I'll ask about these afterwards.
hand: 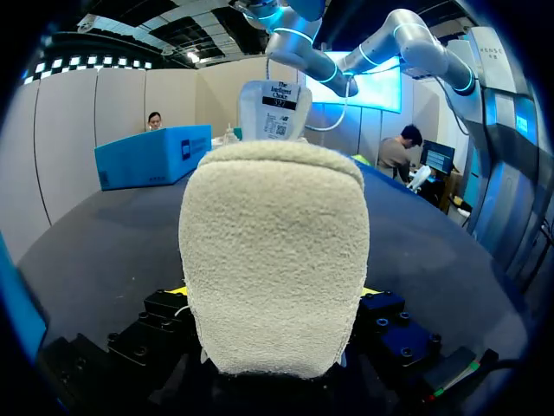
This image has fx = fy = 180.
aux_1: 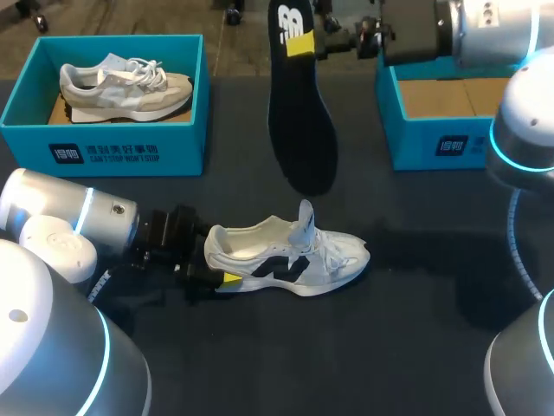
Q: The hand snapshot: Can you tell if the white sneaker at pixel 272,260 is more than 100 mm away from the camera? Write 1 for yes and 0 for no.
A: 0
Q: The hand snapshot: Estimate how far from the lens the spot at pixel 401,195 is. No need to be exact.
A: approx. 375 mm
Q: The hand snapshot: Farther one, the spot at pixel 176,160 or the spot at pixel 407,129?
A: the spot at pixel 407,129
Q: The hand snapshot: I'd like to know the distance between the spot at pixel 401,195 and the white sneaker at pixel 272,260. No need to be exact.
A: approx. 459 mm
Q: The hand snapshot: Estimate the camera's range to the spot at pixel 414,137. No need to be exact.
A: approx. 1297 mm
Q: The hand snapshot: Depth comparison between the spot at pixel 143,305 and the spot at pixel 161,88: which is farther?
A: the spot at pixel 161,88
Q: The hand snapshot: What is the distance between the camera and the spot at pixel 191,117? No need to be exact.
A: approx. 2225 mm
